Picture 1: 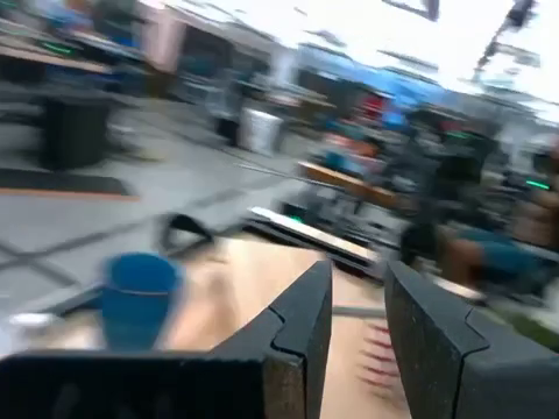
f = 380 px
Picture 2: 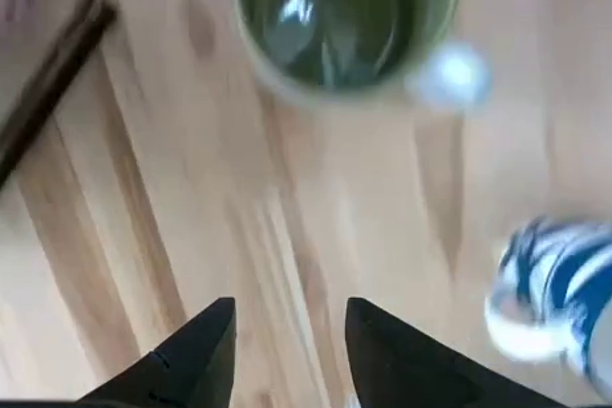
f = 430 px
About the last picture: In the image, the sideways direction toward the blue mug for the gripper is right.
